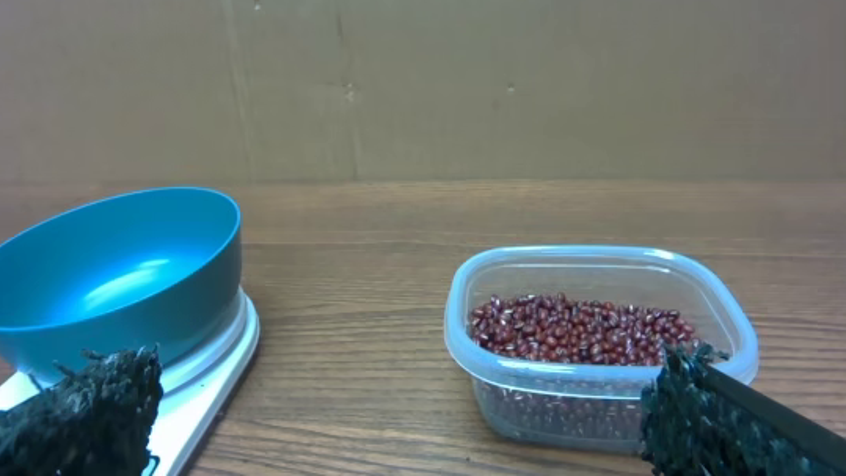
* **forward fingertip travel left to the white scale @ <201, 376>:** 17.5 cm
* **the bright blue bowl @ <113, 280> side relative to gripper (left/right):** left
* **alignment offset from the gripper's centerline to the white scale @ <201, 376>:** left: 13.7 cm / down: 17.3 cm
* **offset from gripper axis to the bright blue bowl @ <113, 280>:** left: 23.5 cm / down: 15.7 cm
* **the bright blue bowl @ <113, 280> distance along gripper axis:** 25.7 cm
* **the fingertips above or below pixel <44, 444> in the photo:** above
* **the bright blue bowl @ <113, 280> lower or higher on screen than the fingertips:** higher
